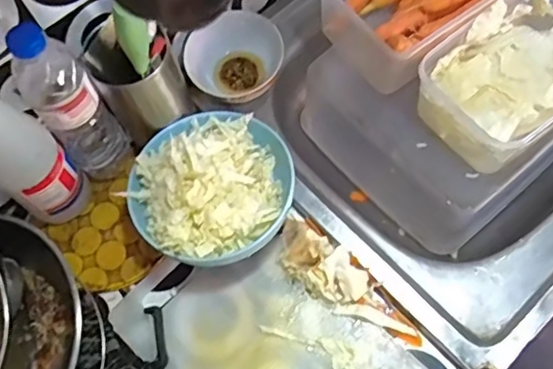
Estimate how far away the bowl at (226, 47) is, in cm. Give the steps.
Endpoints: (182, 56), (284, 56)
True size ≈ 12.2 cm
Size in the image = 284 - 182 = 102 px
Focal length ≈ 560 px
Depth = focal length · true size / size in the image = 560 · 12.2 / 102 = 67.0 cm
